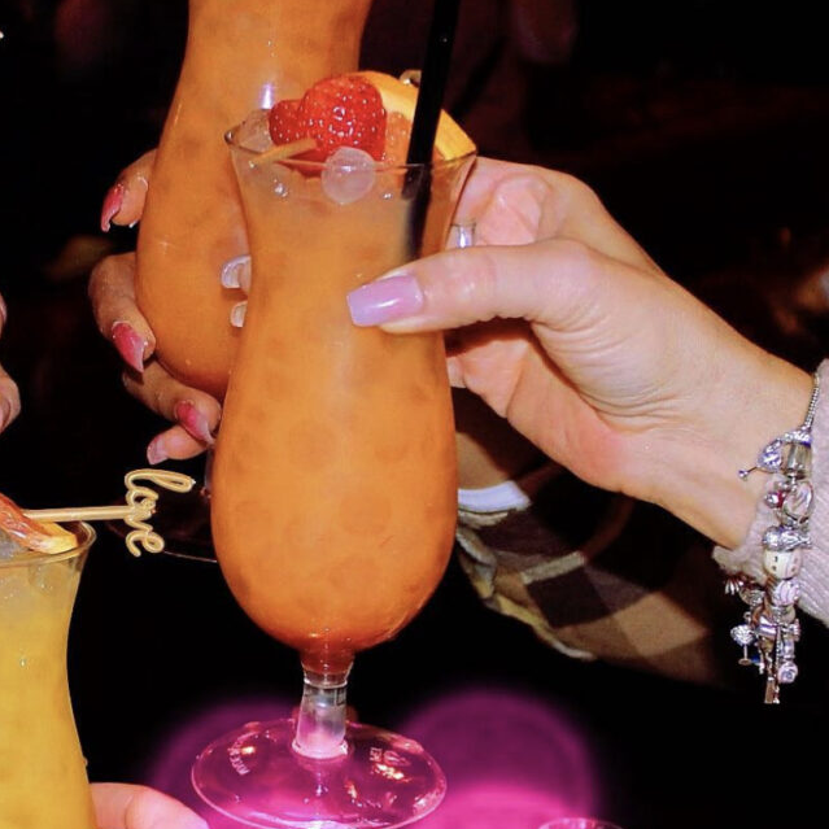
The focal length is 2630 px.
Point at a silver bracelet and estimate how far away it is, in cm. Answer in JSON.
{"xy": [780, 558], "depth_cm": 92.7}
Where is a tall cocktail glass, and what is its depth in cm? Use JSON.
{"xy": [331, 483], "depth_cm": 83.6}
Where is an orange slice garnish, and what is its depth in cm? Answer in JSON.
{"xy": [8, 515], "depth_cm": 79.2}
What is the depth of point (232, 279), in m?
0.929
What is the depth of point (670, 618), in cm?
117.3
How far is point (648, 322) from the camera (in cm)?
87.7
